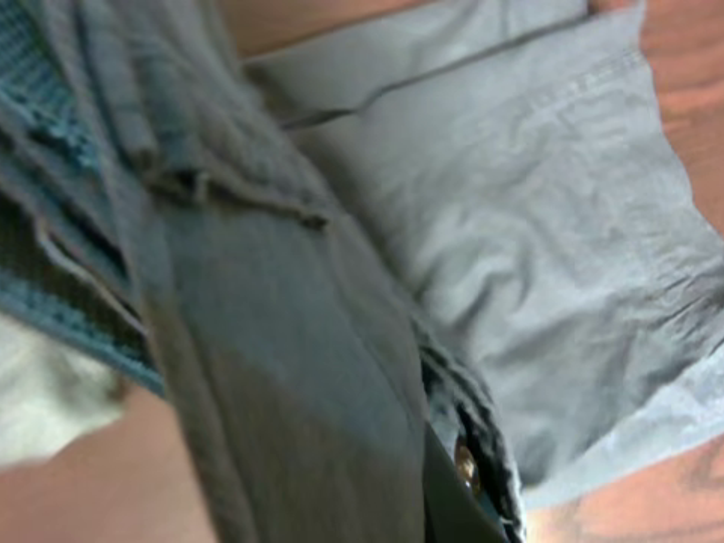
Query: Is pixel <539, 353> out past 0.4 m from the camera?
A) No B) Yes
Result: A)
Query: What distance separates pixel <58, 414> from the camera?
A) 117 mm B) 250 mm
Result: B)
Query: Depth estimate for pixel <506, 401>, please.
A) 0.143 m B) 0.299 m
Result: B)
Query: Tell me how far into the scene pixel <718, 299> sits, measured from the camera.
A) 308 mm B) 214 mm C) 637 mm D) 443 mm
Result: A)
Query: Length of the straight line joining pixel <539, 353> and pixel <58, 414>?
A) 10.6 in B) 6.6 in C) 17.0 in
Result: A)
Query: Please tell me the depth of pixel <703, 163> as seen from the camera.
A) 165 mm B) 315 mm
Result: B)
